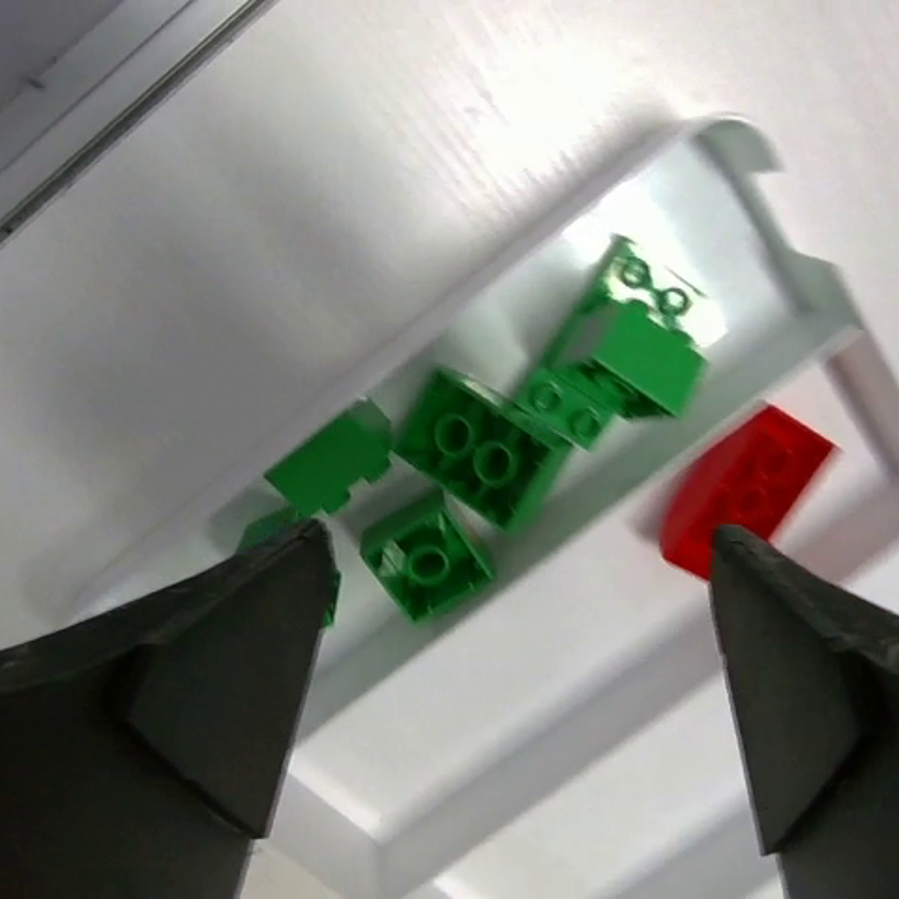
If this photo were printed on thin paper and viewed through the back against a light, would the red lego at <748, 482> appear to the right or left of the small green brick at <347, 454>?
left
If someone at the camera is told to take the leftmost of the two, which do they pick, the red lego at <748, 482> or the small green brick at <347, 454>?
the small green brick
